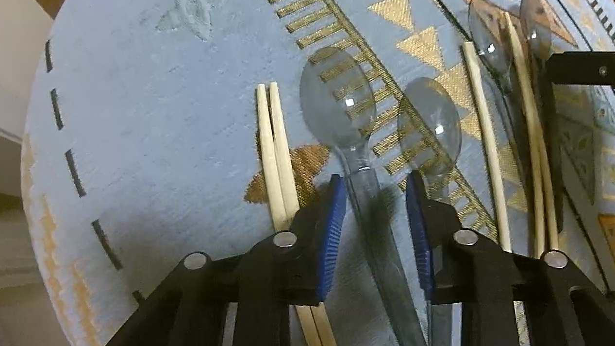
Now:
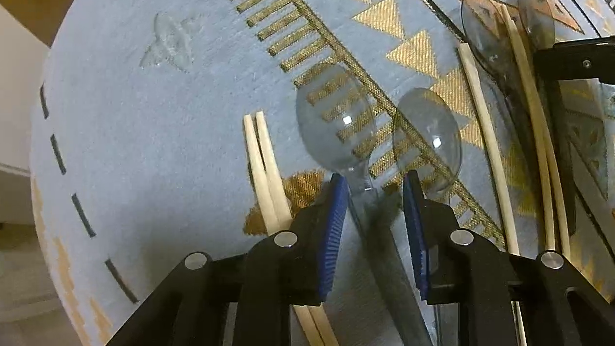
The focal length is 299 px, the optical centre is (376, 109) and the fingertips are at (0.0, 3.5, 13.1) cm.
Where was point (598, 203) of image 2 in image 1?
[585, 206]
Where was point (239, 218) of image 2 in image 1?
[242, 185]
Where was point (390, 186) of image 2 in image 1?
[393, 166]
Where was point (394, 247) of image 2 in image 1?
[391, 229]
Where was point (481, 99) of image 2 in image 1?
[481, 94]
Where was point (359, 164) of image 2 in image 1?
[363, 143]
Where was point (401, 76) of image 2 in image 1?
[409, 65]
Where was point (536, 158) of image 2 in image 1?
[529, 156]
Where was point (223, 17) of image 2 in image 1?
out of view
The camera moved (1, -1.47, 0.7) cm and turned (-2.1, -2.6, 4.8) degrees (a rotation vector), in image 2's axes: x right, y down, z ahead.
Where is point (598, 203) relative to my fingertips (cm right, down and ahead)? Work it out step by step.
Same point in image 1: (585, 206)
Lens distortion: too large to triangulate
Depth ≈ 16.2 cm
Right of the camera ≈ 15.9 cm
Down from the camera ≈ 6.7 cm
From the fingertips = (right, down, depth) - fingertips = (15.9, 6.7, 16.2) - (0.0, 3.5, 13.1) = (15.9, 3.2, 3.1) cm
Would the fingertips close on that exact spot? no
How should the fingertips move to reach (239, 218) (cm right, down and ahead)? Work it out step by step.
Same point in image 1: (242, 185)
Lens distortion: too large to triangulate
Depth ≈ 11.8 cm
Right of the camera ≈ -6.2 cm
Down from the camera ≈ 4.9 cm
From the fingertips = (right, down, depth) - fingertips = (-6.2, 4.9, 11.8) - (0.0, 3.5, 13.1) = (-6.2, 1.4, -1.3) cm
Would the fingertips close on that exact spot? no
